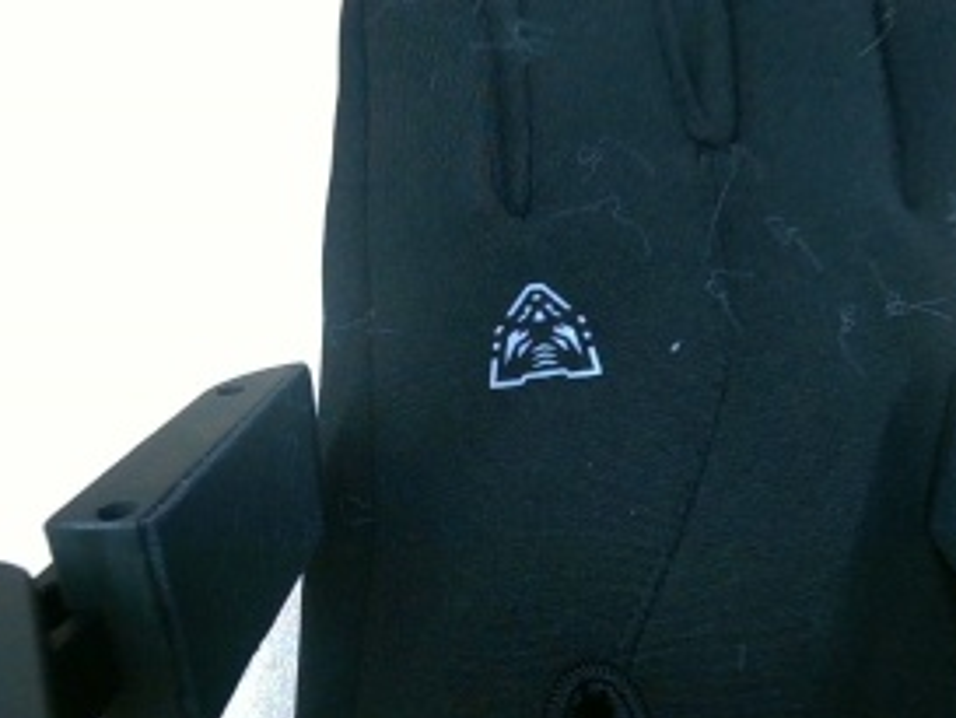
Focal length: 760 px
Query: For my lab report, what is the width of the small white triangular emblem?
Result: 1.3 cm
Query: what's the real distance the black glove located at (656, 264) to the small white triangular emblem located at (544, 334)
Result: 2.0 cm
